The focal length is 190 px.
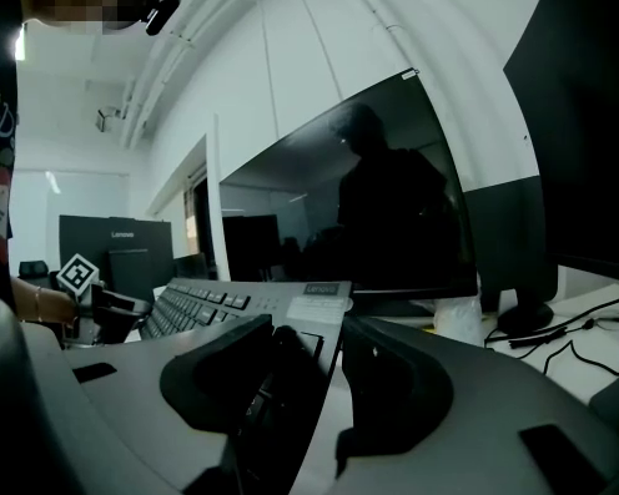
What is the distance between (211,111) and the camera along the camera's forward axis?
1.014 meters

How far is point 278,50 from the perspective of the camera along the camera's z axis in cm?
64.2

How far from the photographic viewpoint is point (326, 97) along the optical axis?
1.828 feet

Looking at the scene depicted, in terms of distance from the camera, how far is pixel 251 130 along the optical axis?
793 mm

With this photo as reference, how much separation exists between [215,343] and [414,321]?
1.381 ft

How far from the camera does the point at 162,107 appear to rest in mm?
1807

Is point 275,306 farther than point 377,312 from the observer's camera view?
No

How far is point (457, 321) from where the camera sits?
0.243 metres

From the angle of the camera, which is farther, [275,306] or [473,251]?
[473,251]

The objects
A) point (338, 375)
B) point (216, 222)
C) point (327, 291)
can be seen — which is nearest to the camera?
point (327, 291)

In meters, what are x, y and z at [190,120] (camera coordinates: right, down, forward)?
(-1.035, -1.073, 1.227)

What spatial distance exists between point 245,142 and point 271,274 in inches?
28.81

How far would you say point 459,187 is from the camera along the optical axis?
0.216 m

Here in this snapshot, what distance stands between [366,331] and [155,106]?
11.189 ft

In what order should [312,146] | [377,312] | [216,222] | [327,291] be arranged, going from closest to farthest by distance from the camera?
[327,291], [312,146], [377,312], [216,222]

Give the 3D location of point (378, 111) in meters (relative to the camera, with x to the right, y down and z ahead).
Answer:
(0.119, -0.224, 0.257)

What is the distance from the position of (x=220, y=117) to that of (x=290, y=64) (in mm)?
586

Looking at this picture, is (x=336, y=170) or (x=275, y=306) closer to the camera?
(x=275, y=306)

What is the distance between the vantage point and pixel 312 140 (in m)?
0.342

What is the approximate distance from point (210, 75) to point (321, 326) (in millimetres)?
1874

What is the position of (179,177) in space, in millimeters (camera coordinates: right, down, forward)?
(-1283, -657, 1531)

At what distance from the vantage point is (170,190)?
1755 mm

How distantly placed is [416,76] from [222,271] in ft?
3.618
